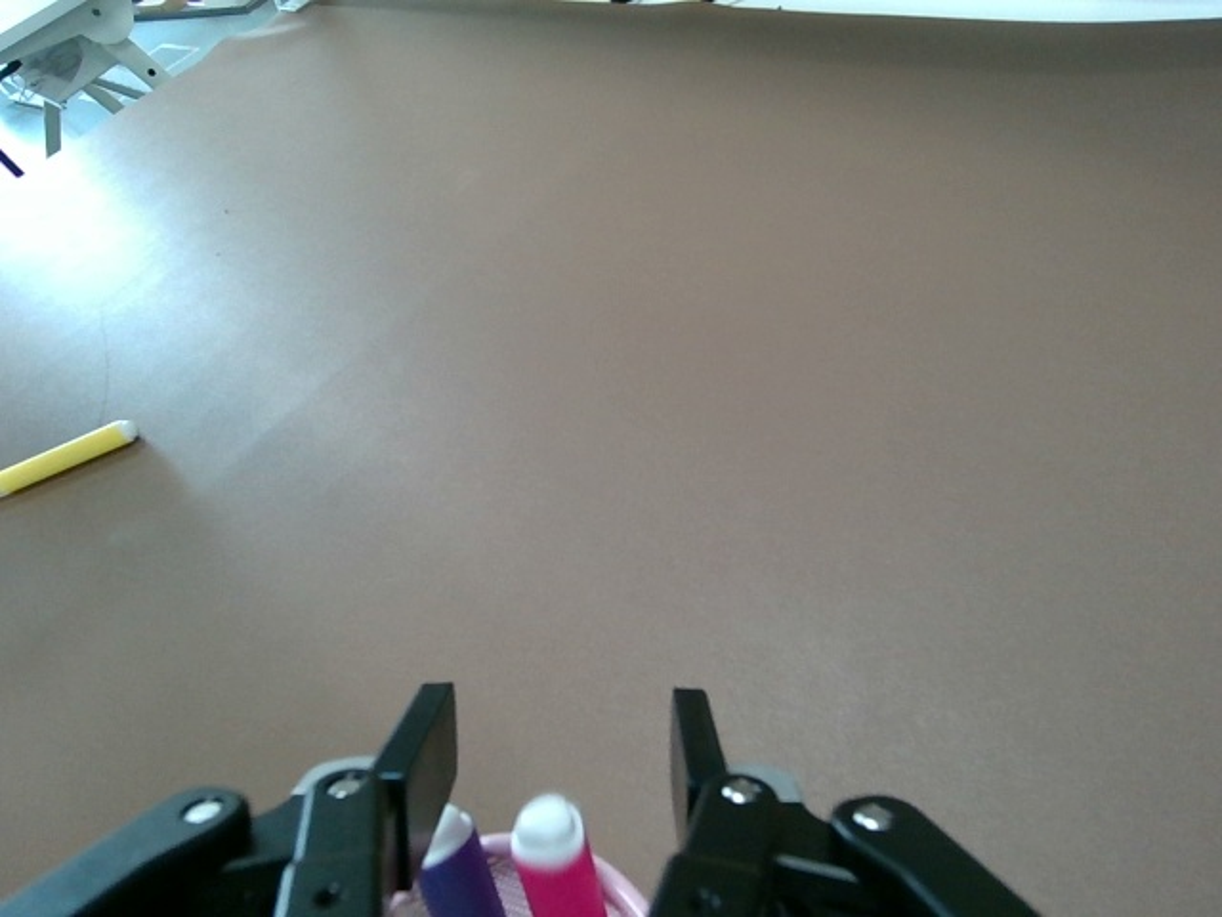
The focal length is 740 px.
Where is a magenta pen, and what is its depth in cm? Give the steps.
Location: (548, 849)
Edge pixels: (518, 871), (589, 851)
Apparent span = √((589 − 518)² + (871 − 851)²) = 74 px
Physical span ≈ 1.4 cm
Depth = focal length × physical span / apparent span = 740 × 1.4 / 74 = 14.0 cm
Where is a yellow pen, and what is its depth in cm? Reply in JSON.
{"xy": [117, 434], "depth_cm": 48.6}
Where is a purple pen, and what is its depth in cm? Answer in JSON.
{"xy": [455, 877], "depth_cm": 16.2}
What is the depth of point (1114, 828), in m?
0.22
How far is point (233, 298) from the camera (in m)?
0.57
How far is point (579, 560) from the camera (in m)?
0.33
